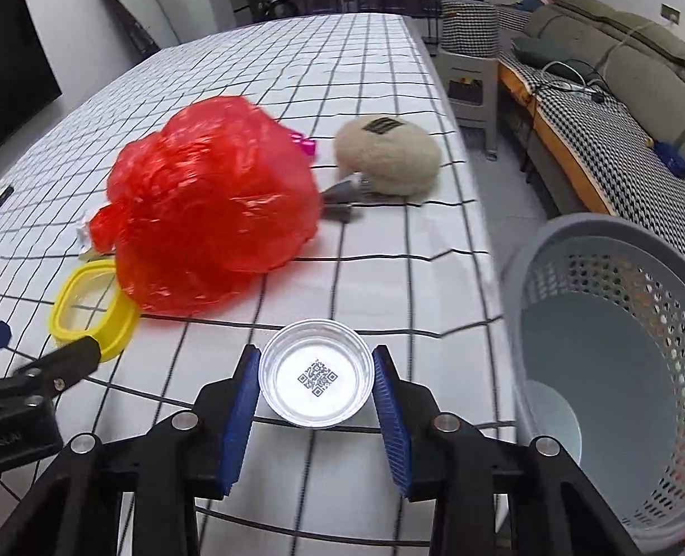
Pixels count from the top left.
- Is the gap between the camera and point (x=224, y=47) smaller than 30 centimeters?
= no
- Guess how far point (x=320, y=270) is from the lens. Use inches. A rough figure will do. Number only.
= 7
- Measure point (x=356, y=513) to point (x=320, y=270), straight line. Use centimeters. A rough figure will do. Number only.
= 12
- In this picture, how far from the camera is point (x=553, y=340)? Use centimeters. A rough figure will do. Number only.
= 33
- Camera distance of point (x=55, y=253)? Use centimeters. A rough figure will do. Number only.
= 23
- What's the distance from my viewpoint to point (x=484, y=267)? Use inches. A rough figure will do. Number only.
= 7
